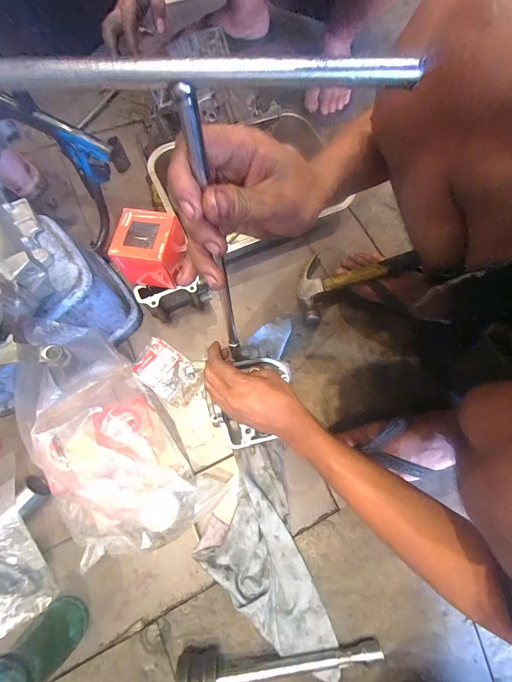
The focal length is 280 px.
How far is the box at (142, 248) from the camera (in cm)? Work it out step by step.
Edge pixels: (148, 210), (148, 286)
Real span ≈ 11.1 cm
Apparent span = 286 - 210 = 76 px
Depth = focal length × real span / apparent span = 280 × 11.1 / 76 = 40.9 cm
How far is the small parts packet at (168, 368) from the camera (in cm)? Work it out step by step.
Edge pixels: (140, 357), (198, 390)
Real span ≈ 11.4 cm
Apparent span = √((198 - 140)² + (390 - 357)²) = 67 px
Depth = focal length × real span / apparent span = 280 × 11.4 / 67 = 47.6 cm
